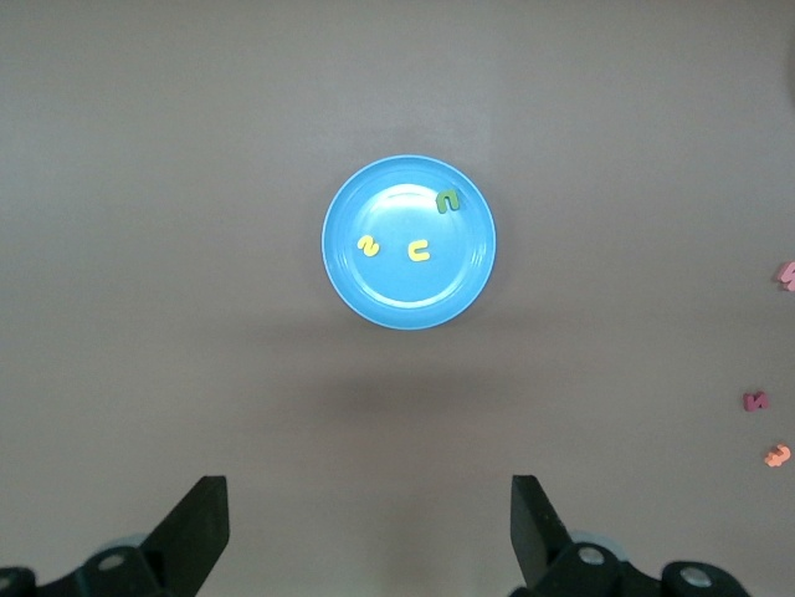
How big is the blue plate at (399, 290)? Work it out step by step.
True span ≈ 19.8 cm
Edge pixels: (409, 156), (409, 330)
Span in the image = 330 - 156 = 174 px
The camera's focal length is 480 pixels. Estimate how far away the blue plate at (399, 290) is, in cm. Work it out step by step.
Depth = focal length · true span / span in the image = 480 · 19.8 / 174 = 54.6 cm
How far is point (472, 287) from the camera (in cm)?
56.1
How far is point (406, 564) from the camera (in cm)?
64.6
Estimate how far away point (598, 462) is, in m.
0.617
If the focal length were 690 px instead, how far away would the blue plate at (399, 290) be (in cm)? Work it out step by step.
Depth = focal length · true span / span in the image = 690 · 19.8 / 174 = 78.5 cm
